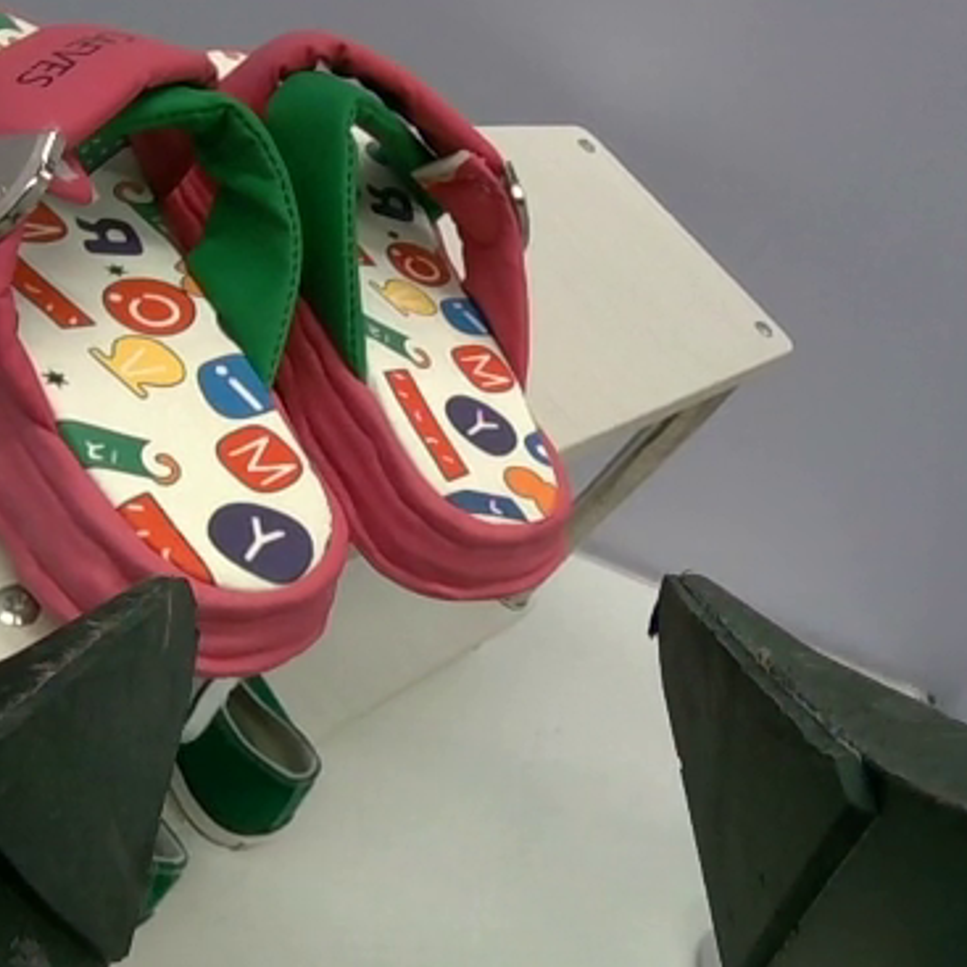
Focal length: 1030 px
<question>By the rule that equal-sized things look smaller with distance, which of two equal-sized objects at these positions would seem smallest, the flip-flop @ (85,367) or the green sneaker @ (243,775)?
A: the flip-flop
B: the green sneaker</question>
<answer>B: the green sneaker</answer>
<question>Taking image rows numbered from the top, is the row of the flip-flop minus the row of the green sneaker negative or positive?
A: positive
B: negative</question>
<answer>B: negative</answer>
<question>Suppose a gap were cut just big enough for the green sneaker to drop through. Could the flip-flop be dropped through it?
A: no
B: yes</question>
<answer>A: no</answer>
<question>Considering only the green sneaker and the flip-flop, is the flip-flop in the background or the foreground?
A: the foreground
B: the background</question>
<answer>A: the foreground</answer>
<question>To fill a windowsill from end to end, which would you need a smaller number of, the flip-flop or the green sneaker?
A: the flip-flop
B: the green sneaker</question>
<answer>A: the flip-flop</answer>
<question>Suppose the gripper picks items starting from the bottom of the frame and working up. Which of the flip-flop or the green sneaker does it pick first?
A: the green sneaker
B: the flip-flop</question>
<answer>A: the green sneaker</answer>
